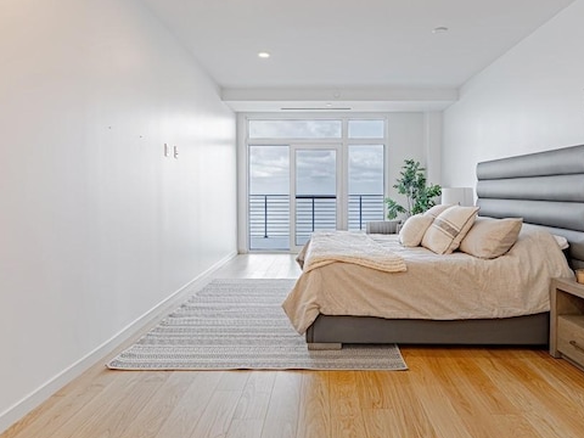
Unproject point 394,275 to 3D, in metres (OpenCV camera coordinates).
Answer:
(0.67, 0.36, 2.91)

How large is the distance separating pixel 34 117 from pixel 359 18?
8.65ft

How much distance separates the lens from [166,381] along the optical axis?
101 inches

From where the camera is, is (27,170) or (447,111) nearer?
(27,170)

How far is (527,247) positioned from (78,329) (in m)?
2.85

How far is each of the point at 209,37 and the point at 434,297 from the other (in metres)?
3.13

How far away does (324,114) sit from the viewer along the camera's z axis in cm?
756

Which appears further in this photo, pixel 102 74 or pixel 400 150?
pixel 400 150

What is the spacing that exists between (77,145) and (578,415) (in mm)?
2919

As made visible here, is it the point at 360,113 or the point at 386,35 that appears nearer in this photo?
the point at 386,35

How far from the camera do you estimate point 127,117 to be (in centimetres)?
328

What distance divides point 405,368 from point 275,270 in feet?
11.4

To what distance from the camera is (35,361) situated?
7.46 ft

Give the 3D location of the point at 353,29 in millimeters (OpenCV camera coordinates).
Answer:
(554, -1700, 4014)

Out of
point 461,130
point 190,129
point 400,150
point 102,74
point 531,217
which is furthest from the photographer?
point 400,150

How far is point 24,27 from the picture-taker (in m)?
2.17

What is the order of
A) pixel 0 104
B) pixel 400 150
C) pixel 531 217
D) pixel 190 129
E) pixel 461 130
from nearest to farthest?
1. pixel 0 104
2. pixel 531 217
3. pixel 190 129
4. pixel 461 130
5. pixel 400 150

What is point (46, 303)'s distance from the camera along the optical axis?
236 centimetres

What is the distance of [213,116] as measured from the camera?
600 cm

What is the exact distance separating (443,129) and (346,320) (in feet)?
16.8

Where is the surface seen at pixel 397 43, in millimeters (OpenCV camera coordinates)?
(1038, -1731, 4380)

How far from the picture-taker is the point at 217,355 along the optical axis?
2.91 m

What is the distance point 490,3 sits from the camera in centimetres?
336
